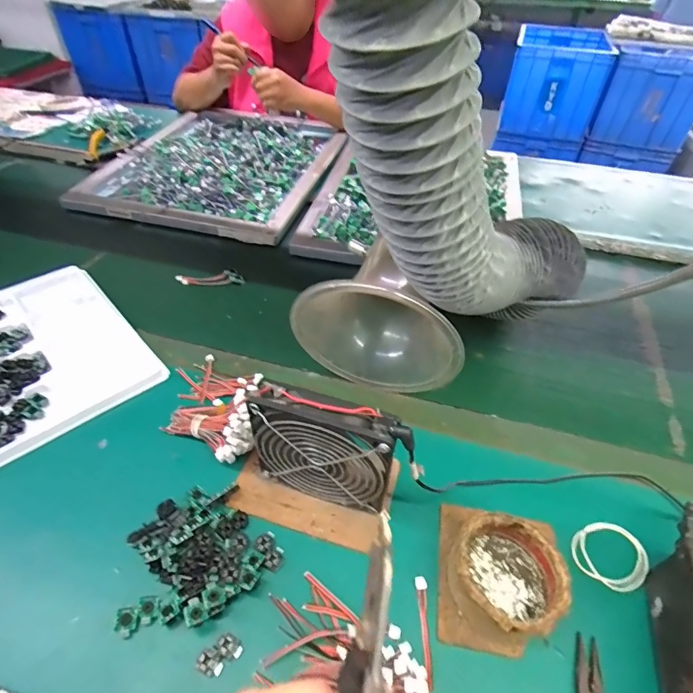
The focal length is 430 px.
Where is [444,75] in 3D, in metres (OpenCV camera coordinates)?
(0.051, -0.141, 0.224)

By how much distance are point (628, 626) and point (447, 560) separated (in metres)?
0.144

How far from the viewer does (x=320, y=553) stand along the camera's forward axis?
1.212ft

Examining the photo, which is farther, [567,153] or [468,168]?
[567,153]

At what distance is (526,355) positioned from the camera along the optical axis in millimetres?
553

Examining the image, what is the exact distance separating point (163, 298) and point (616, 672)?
0.835m

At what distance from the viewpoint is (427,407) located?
0.492 m

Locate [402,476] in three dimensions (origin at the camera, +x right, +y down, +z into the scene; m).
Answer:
(0.055, 0.127, 0.420)

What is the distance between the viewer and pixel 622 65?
6.366ft

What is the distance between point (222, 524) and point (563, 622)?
287mm

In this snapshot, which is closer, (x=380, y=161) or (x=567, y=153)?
(x=380, y=161)

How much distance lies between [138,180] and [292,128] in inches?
15.27

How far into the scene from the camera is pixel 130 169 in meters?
0.844

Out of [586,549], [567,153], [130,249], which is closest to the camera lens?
[586,549]

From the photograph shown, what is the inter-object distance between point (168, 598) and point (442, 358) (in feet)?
1.027

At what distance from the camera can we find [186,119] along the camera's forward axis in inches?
42.47

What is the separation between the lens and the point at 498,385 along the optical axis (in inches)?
20.72

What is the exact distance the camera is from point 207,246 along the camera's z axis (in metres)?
0.735

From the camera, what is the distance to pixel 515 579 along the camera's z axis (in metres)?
0.356

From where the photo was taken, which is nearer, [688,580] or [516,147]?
[688,580]

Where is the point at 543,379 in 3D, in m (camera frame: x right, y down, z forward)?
(0.243, 0.041, 0.532)

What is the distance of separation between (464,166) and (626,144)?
7.953 ft

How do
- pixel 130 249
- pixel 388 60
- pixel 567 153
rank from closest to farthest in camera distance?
pixel 388 60 → pixel 130 249 → pixel 567 153
